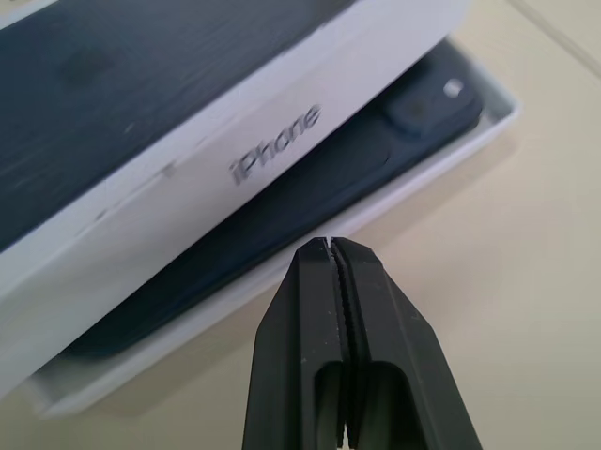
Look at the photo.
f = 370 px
need distance the point at [318, 203] to the white box seen at [421, 173] Estimated: 4.4cm.
need distance the point at [384, 152] to the point at [115, 235] Estimated: 9.5cm.
need distance the point at [346, 403] to the point at [189, 384] Estimated: 7.5cm.
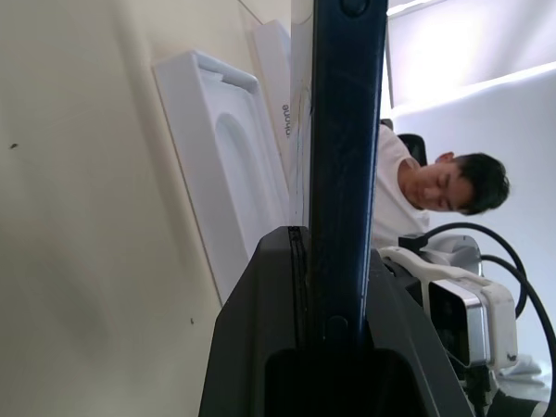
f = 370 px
need distance the person seen at [437, 183] to the point at [383, 291] Estimated: 98.7cm.
need distance the point at [151, 167] to the point at [296, 315] Estimated: 15.1cm.
need distance the point at [446, 192] to the point at [114, 274] Estimated: 96.5cm.
